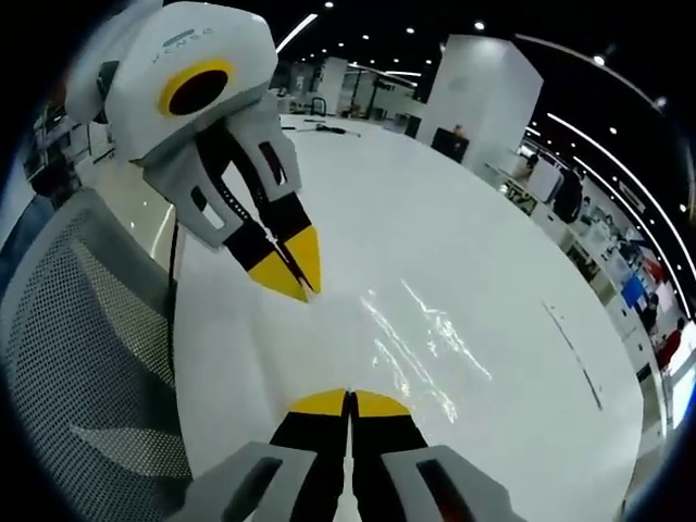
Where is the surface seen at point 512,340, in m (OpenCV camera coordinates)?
(0.234, 0.096, 0.257)

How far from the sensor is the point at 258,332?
19.9 cm

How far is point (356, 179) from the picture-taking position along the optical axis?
500mm

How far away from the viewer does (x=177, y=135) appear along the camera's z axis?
71 millimetres

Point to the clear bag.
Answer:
(419, 346)

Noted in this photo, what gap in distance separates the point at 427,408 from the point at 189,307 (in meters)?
0.256

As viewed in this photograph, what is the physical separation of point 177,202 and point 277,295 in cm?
15.2

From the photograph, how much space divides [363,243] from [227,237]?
0.745 feet

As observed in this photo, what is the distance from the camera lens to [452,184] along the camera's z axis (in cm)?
70.6

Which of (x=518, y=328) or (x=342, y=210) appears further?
(x=342, y=210)

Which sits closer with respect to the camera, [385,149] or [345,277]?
[345,277]

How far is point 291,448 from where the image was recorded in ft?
0.177

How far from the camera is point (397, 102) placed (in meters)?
4.342

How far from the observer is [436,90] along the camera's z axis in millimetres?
2011

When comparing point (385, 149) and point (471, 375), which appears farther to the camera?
point (385, 149)

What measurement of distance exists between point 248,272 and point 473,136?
2.643 metres

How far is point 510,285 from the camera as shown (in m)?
0.352

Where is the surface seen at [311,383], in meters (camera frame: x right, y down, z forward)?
(-0.032, 0.093, 0.177)
